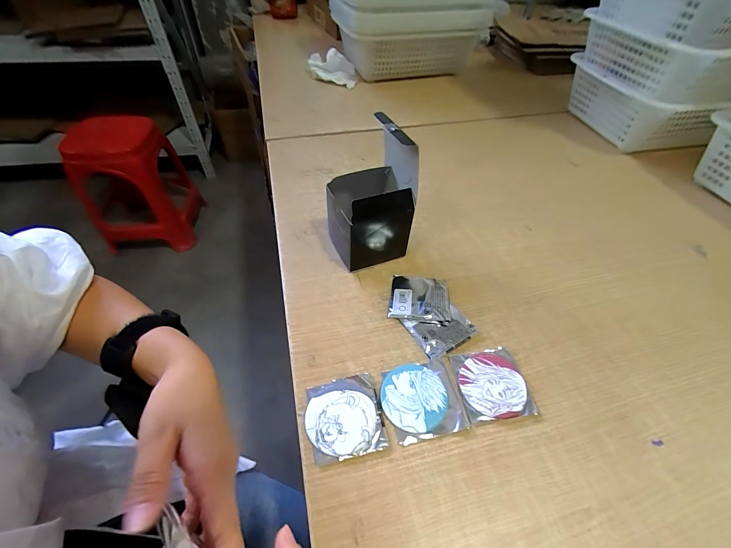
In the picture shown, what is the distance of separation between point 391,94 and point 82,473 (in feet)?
2.893

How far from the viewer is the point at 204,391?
227 millimetres

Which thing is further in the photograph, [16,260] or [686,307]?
[686,307]

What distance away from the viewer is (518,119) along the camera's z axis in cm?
70.3

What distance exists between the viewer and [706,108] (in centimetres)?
54.1

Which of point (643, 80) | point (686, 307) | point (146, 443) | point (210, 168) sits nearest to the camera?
point (146, 443)

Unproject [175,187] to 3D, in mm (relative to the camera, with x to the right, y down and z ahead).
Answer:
(-908, -413, 1529)

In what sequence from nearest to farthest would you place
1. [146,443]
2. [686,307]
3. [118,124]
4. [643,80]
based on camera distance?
[146,443] < [686,307] < [643,80] < [118,124]

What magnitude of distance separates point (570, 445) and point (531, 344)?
0.100 m

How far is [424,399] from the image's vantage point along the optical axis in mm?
303

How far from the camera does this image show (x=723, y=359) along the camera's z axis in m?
0.351

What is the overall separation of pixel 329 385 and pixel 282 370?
0.834 meters

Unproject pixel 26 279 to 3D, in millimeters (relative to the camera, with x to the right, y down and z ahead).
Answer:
(-273, 4, 258)

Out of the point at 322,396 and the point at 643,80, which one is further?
the point at 643,80

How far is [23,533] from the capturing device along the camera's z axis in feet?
0.616

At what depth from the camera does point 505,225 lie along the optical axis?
476 millimetres

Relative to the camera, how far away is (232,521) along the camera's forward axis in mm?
189

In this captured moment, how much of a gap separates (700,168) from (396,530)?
743mm

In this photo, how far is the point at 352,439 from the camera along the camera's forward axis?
0.279 metres

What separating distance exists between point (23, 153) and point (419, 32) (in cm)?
197.5

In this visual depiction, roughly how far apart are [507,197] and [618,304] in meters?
0.219

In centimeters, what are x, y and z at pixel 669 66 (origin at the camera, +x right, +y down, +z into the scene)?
(49.2, -33.5, 51.8)

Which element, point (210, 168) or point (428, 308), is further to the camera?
point (210, 168)
